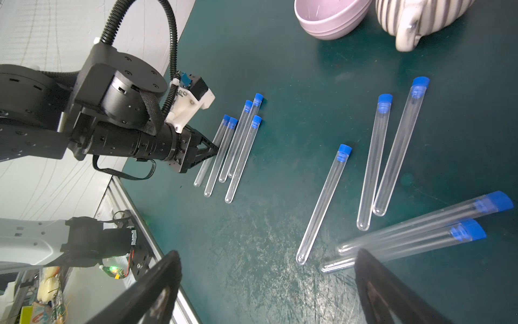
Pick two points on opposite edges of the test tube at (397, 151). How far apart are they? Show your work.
Real span ~ 16.9 cm
Edge pixels: (376, 215), (422, 76)
Span in pixels = sqrt((422 - 376)**2 + (215 - 76)**2) = 146 px
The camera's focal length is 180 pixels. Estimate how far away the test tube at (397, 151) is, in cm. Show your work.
Depth = focal length * real span / span in pixels = 180 * 16.9 / 146 = 20.8 cm
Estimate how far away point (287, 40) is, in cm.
37.2
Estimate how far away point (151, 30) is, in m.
0.60
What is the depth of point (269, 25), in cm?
41.3
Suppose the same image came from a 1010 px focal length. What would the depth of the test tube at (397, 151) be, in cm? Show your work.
Depth = focal length * real span / span in pixels = 1010 * 16.9 / 146 = 116.9 cm
